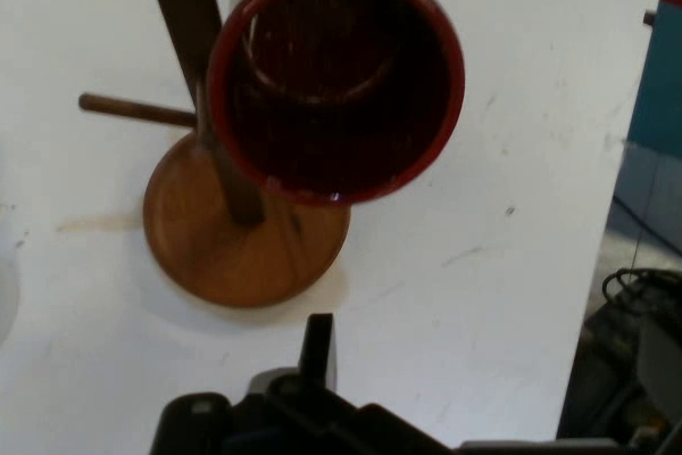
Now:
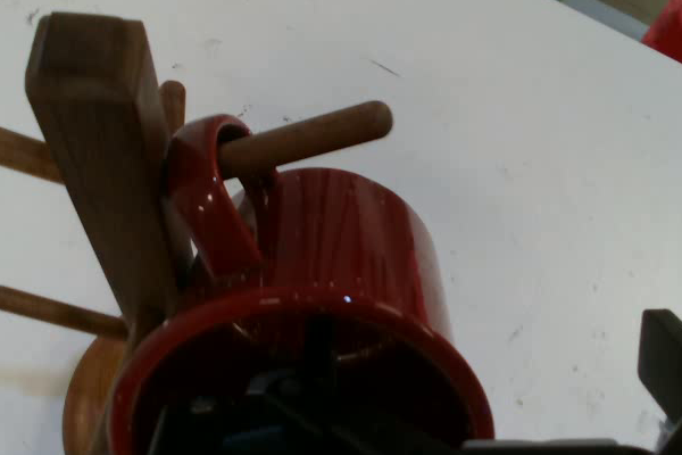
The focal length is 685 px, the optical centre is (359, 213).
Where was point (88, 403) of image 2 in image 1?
[162, 222]
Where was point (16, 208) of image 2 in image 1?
[52, 94]
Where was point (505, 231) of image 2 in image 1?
[466, 21]
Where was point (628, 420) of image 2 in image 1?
[594, 144]
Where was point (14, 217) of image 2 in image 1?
[52, 102]
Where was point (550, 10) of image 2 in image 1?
out of view
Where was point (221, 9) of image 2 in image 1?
out of view
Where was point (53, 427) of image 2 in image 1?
[140, 249]
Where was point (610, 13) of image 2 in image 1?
out of view
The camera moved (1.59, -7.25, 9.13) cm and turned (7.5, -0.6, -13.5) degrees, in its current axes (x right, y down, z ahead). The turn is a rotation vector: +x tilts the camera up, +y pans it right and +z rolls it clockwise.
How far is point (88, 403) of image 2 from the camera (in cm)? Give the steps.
In image 1: (162, 222)
Lens distortion: small
Without the rotation = (162, 222) rotated by (-7.5, 0.6, 13.5) degrees = (161, 266)
Disparity in y = 266 - 403 = -137 px
Pixels from centre = 266 - 213 = 53 px
Depth = (focal length · move down - pixels from centre · move ahead) / disparity = (685 · (-7.25) - 53 · 9.13) / (-137) = (-4966.25 - 483.89) / (-137) = -5450.14 / (-137) = 39.8 cm
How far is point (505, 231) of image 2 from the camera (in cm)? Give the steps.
In image 1: (466, 21)
Lens distortion: small
Without the rotation = (466, 21) rotated by (-7.5, 0.6, 13.5) degrees = (501, 144)
Disparity in y = 144 - 231 = -87 px
Pixels from centre = 144 - 213 = -69 px
Depth = (focal length · move down - pixels from centre · move ahead) / disparity = (685 · (-7.25) - (-69) · 9.13) / (-87) = (-4966.25 - (-629.97)) / (-87) = -4336.28 / (-87) = 49.8 cm
